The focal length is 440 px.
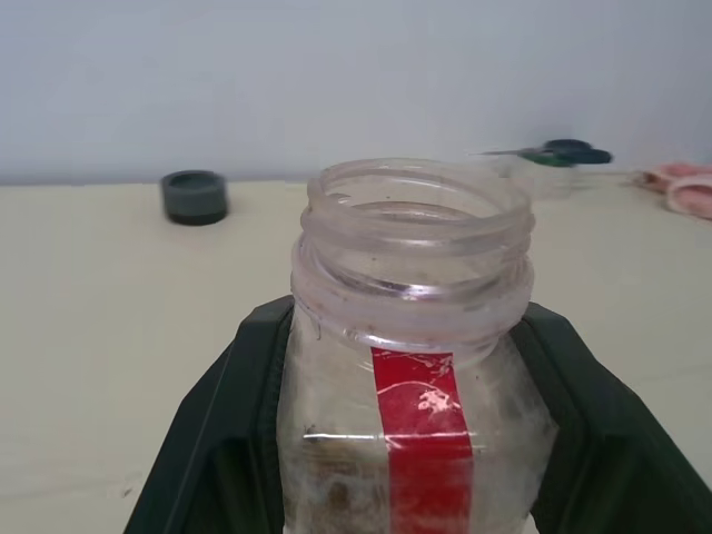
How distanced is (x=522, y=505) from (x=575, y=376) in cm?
2.2

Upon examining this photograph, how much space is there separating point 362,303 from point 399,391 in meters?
0.014

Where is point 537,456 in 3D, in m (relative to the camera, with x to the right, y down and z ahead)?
(0.027, 0.028, 0.064)

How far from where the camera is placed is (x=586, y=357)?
0.225 feet

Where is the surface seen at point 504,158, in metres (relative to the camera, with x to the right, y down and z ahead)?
(0.200, -0.151, 0.594)

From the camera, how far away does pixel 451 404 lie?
2.54 inches

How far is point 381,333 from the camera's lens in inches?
2.64

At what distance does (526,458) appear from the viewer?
64 millimetres

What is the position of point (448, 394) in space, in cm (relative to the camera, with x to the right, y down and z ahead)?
(1.4, 1.9, 6.6)

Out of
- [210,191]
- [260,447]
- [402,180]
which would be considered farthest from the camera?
[210,191]

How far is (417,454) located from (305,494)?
0.018 metres

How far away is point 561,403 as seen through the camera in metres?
0.063

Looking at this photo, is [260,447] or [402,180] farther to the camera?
[402,180]

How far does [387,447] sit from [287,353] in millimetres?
22

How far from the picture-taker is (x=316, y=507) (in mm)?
65

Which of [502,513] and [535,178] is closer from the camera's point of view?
[502,513]

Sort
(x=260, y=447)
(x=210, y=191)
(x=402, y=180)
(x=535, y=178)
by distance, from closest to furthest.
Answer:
1. (x=260, y=447)
2. (x=402, y=180)
3. (x=210, y=191)
4. (x=535, y=178)

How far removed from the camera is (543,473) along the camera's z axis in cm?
6.6

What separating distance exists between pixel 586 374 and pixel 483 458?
0.067 ft

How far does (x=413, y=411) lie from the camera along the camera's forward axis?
6.4 cm

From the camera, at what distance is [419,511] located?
0.209 ft

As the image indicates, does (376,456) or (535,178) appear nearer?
(376,456)

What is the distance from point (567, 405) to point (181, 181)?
17.35 inches
